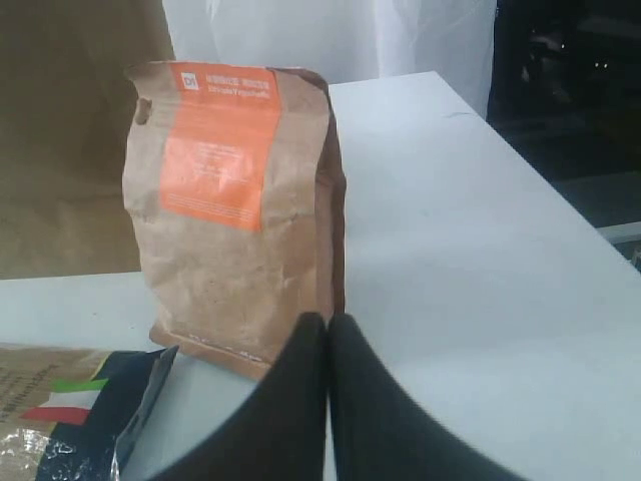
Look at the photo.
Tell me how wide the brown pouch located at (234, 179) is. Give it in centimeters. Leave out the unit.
13
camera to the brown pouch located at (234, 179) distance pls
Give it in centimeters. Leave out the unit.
26
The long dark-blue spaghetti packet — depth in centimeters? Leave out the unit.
30
